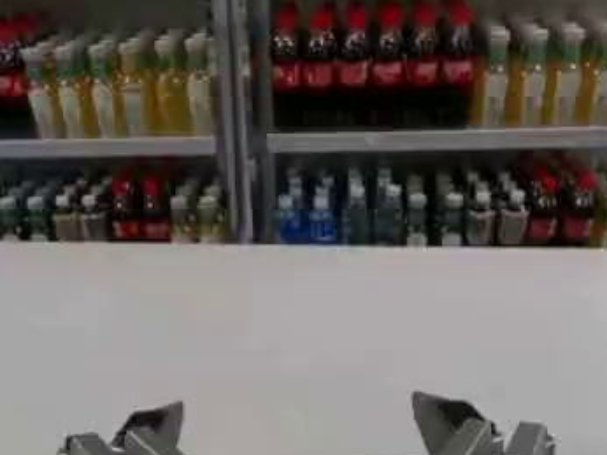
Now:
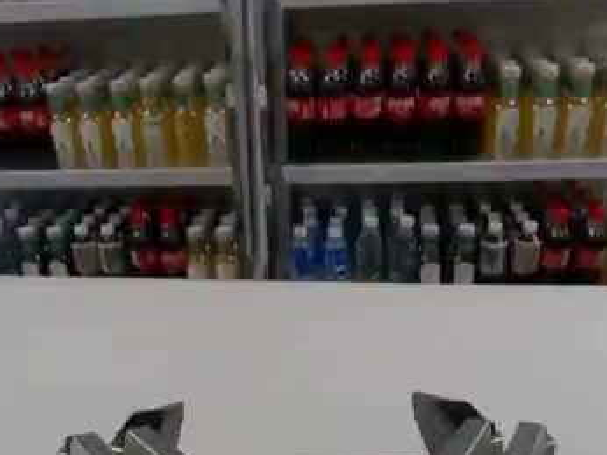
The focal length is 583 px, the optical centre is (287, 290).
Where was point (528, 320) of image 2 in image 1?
[514, 286]
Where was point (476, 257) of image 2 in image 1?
[463, 227]
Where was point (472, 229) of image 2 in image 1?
[460, 198]
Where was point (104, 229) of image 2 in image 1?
[86, 200]
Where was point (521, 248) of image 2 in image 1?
[508, 218]
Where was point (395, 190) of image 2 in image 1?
[382, 159]
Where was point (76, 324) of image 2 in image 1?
[52, 292]
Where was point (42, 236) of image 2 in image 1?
[23, 207]
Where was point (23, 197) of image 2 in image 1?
[3, 168]
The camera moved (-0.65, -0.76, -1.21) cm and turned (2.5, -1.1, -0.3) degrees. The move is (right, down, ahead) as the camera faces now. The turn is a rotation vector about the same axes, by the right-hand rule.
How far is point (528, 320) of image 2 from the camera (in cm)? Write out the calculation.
In image 1: (514, 286)
Lens distortion: small
With the camera's turn undone = (514, 286) rotated by (-2.5, 1.1, 0.3) degrees = (527, 313)
Parallax in y = 313 - 320 = -7 px, too small to triangulate
Estimated depth ≈ 53.6 cm
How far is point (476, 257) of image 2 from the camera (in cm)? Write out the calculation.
In image 1: (463, 227)
Lens distortion: small
With the camera's turn undone = (463, 227) rotated by (-2.5, 1.1, 0.3) degrees = (475, 253)
Parallax in y = 253 - 257 = -4 px, too small to triangulate
Estimated depth ≈ 134.4 cm
